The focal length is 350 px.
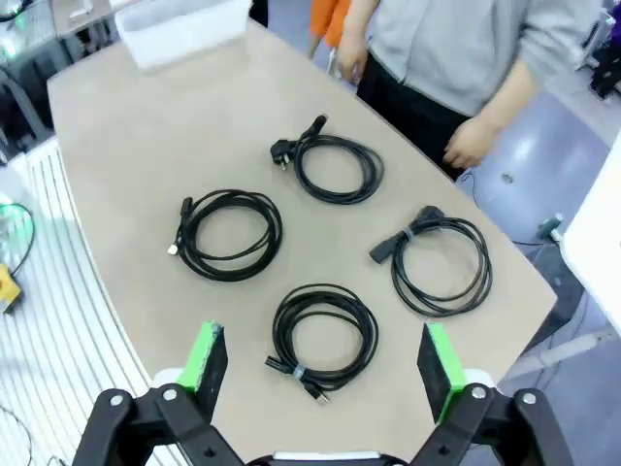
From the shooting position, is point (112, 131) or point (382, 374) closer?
point (382, 374)

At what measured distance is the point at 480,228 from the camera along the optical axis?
22.40 inches

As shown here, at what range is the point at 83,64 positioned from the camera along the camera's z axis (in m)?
0.745

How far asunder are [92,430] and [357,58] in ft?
2.925

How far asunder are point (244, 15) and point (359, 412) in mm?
870

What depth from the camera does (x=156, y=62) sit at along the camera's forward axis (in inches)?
28.10

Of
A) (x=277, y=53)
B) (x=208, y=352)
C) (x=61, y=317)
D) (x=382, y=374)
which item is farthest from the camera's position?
(x=277, y=53)

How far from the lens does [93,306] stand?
0.596m

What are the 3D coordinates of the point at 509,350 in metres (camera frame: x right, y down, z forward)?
(0.307, 0.170, 0.466)

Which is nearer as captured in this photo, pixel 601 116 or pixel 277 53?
pixel 277 53

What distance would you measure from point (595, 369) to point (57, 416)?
2121mm

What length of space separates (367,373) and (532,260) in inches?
39.40

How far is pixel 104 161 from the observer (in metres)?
0.584

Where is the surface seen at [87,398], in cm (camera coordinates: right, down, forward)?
(-41.4, 29.1, 50.9)

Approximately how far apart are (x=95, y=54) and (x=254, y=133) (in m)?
0.622

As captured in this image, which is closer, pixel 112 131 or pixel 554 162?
pixel 112 131

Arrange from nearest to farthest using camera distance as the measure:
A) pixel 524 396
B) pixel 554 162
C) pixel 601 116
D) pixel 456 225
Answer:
pixel 524 396
pixel 456 225
pixel 554 162
pixel 601 116

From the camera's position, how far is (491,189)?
5.874 feet

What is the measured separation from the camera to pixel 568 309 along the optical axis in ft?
3.308

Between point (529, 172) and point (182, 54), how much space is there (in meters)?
2.046

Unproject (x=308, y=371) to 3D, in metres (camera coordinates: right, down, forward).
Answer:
(-0.005, 0.163, 0.421)

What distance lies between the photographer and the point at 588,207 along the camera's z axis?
0.644m

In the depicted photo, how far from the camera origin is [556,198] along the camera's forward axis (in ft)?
5.958
